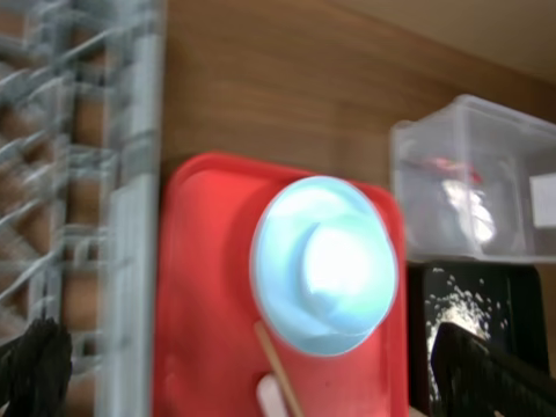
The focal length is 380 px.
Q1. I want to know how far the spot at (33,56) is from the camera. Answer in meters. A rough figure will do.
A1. 0.28 m.

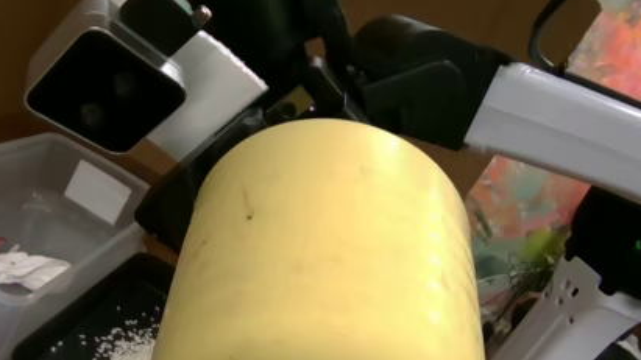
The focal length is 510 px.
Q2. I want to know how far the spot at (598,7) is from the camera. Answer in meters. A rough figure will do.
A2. 0.81 m.

